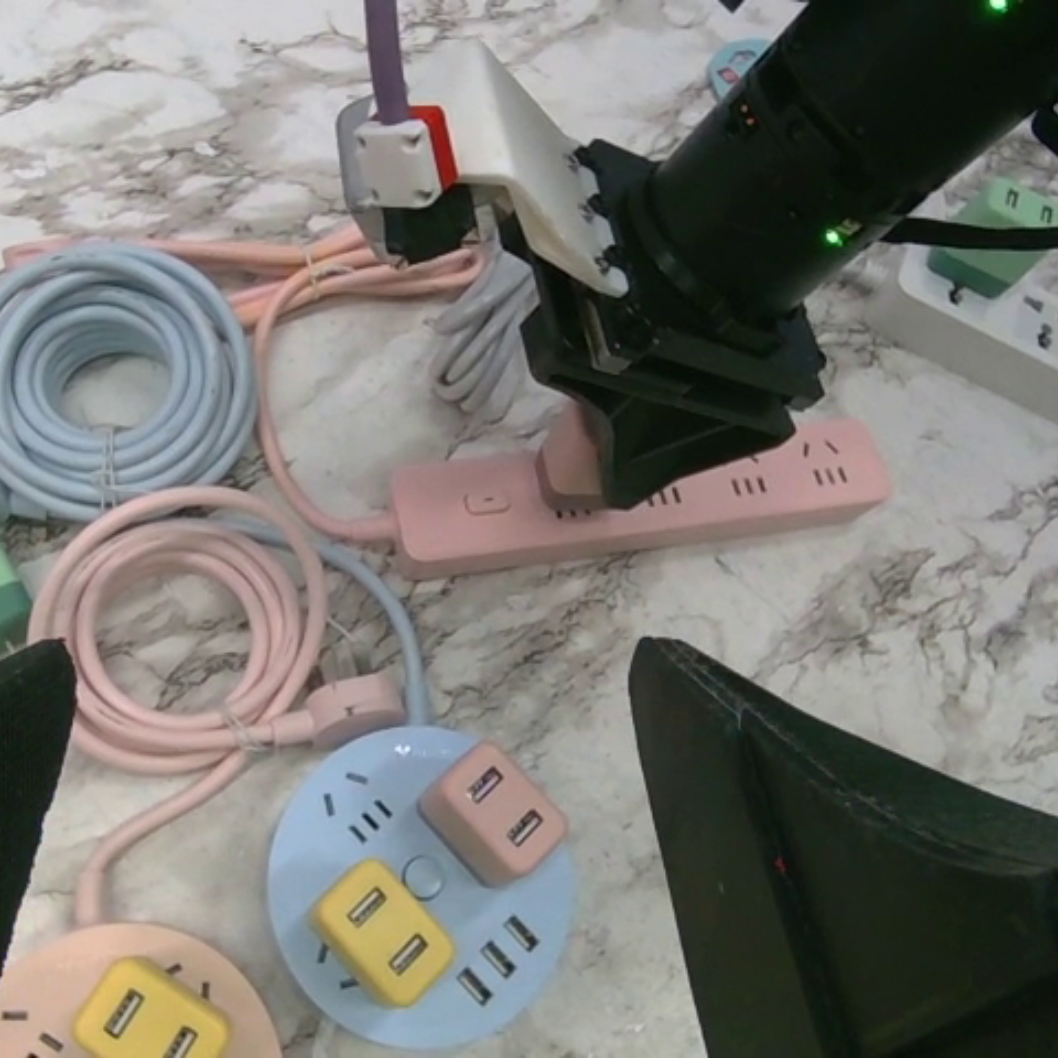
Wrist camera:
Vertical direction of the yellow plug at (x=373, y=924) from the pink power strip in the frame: down
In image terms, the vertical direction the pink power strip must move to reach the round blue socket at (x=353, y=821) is down.
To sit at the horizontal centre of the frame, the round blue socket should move right.
